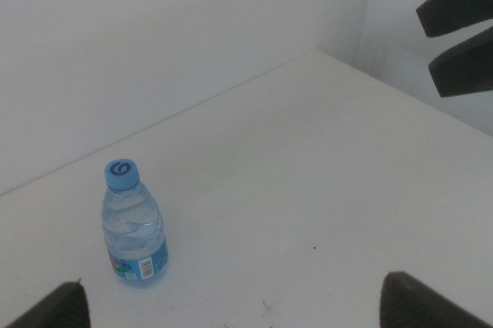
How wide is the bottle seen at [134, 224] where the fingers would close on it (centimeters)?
6.1
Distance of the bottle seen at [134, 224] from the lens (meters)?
0.479
